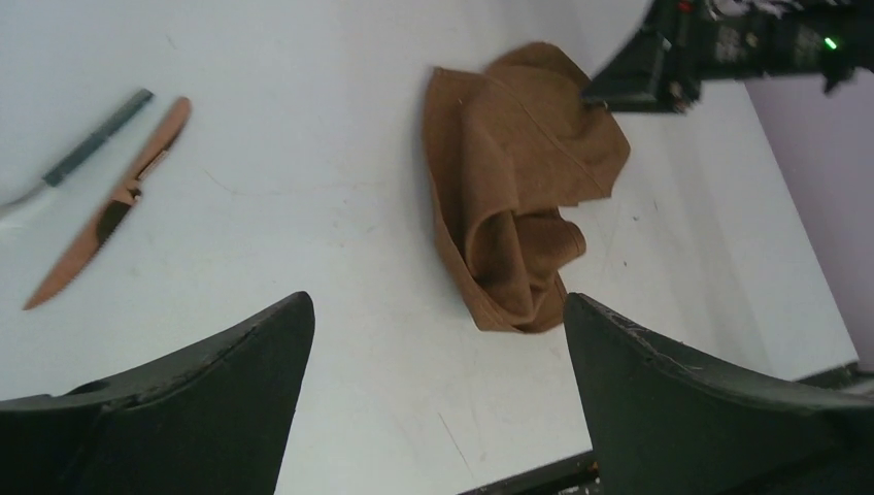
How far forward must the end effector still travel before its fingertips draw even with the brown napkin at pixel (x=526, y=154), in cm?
32.7 cm.
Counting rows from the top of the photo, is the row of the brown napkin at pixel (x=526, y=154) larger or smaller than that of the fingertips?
Smaller.
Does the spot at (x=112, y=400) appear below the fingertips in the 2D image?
Yes.
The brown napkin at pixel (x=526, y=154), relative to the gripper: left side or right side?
Right.
